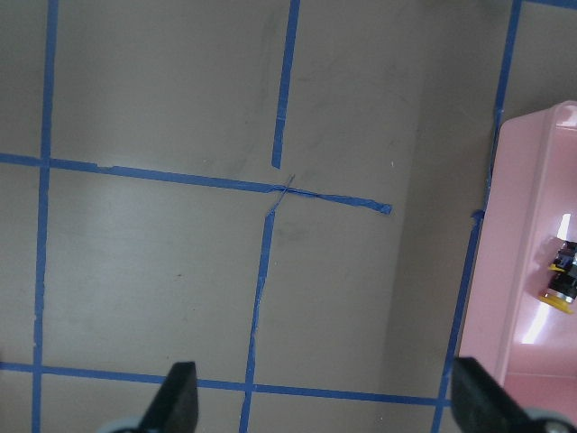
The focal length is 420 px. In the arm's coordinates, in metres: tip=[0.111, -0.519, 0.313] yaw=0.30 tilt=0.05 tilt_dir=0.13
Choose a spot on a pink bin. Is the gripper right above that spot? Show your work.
Pink bin: at (521, 338)
Where the gripper would land: (288, 240)
Gap right in the picture ≈ 0.281 m
Gap up in the picture ≈ -0.129 m
Picture right, in the arm's axes = (cos(yaw), sin(yaw)) = (cos(0.30), sin(0.30)) = (0.955, 0.296)
Picture up, in the arm's axes = (-sin(yaw), cos(yaw)) = (-0.296, 0.955)
Move = gap right * picture right + gap up * picture up = 0.281 * (0.955, 0.296) + (-0.129) * (-0.296, 0.955) = (0.307, -0.040) m
Target = tip + move = (0.111, -0.519) + (0.307, -0.040) = (0.418, -0.559) m
Length of the move = sqrt(0.307^2 + (-0.040)^2) = 0.310 m
Lined up (within 0.02 m)? 0.310 >= 0.02, so no
